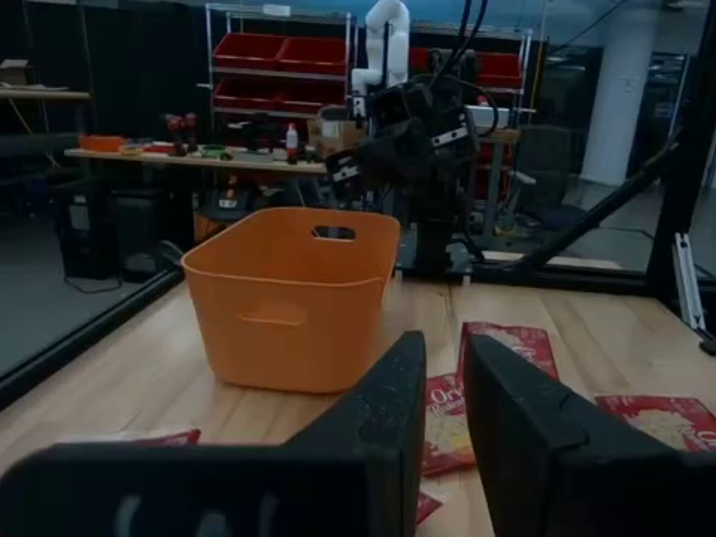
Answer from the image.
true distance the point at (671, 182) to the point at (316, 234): 0.52 m
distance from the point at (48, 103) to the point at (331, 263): 3.92 m
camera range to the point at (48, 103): 3.69 m
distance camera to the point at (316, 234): 0.65 m
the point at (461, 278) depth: 0.74 m
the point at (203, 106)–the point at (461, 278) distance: 3.55 m
